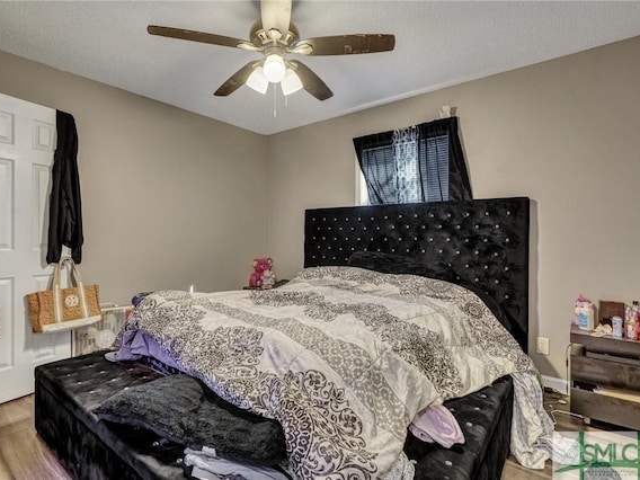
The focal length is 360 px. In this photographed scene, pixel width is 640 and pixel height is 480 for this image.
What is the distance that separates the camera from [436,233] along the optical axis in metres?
3.11

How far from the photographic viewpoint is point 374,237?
3.49 m

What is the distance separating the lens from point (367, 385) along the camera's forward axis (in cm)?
138

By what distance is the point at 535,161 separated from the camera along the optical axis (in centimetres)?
281

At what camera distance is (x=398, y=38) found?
243 cm

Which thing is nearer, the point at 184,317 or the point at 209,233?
the point at 184,317

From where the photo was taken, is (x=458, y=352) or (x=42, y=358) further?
(x=42, y=358)

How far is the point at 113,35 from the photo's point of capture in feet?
7.66

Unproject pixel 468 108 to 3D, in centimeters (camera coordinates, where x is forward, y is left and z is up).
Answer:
(310, -126, 112)

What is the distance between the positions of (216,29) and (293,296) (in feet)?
5.99

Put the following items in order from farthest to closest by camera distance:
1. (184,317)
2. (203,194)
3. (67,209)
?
(203,194) > (67,209) > (184,317)

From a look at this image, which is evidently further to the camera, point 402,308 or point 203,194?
point 203,194

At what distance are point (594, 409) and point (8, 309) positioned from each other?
12.8 feet

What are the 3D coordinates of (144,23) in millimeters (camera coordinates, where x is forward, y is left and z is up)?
(2214, 1104, 1364)

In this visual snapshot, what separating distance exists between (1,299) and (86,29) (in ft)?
6.27

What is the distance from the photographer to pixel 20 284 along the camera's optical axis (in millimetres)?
2510

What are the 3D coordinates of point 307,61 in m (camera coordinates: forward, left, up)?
(2.72, 0.10, 1.36)

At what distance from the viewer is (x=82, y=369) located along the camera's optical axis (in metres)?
2.01

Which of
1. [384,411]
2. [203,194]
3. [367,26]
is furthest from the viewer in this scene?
[203,194]

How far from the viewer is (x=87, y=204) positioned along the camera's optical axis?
9.63 ft

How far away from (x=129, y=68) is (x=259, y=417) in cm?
280

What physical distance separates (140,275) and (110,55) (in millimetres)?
1849

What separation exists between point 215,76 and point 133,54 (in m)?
0.61
